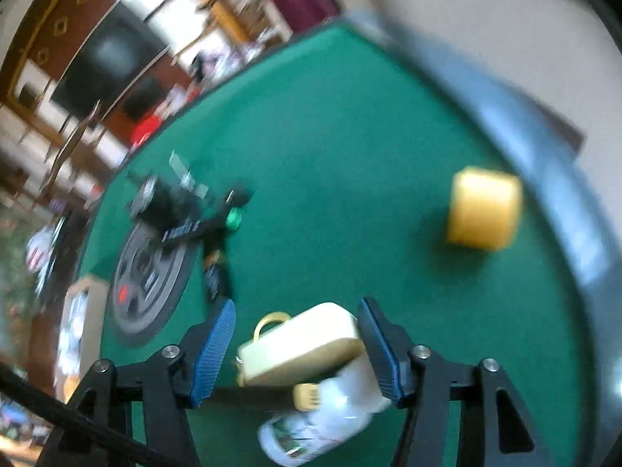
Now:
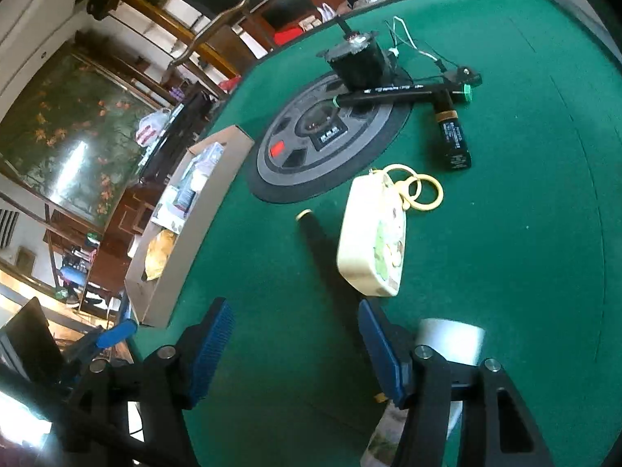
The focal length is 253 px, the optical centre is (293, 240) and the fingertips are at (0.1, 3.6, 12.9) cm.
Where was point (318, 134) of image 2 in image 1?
[144, 280]
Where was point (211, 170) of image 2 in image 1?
[83, 322]
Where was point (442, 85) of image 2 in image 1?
[211, 221]
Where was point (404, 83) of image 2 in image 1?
[194, 215]
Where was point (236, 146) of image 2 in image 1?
[96, 294]
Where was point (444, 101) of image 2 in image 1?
[210, 241]
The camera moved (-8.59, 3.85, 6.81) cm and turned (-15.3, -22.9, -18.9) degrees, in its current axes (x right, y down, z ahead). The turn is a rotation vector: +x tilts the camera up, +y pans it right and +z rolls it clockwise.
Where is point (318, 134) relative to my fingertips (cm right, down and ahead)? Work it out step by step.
In image 1: (144, 280)
Lens distortion: too large to triangulate
Depth by eye: about 24.5 cm
Right of the camera: about 2.6 cm
Down from the camera: about -10.9 cm
From the fingertips = (right, down, depth) - fingertips = (2.6, -10.9, 24.5) - (0.1, 3.6, 12.9) = (2.5, -14.5, 11.6) cm
Would closing now pinch that exact spot? no
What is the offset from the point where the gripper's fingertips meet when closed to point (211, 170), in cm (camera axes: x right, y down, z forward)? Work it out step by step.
In image 1: (83, 322)
Lens distortion: too large to triangulate
Depth by eye: about 31.3 cm
Right of the camera: about -10.9 cm
Down from the camera: about -9.1 cm
From the fingertips = (right, down, depth) - fingertips = (-10.9, -9.1, 31.3) - (0.1, 3.6, 12.9) = (-11.0, -12.7, 18.4) cm
Would closing now pinch that exact spot? no
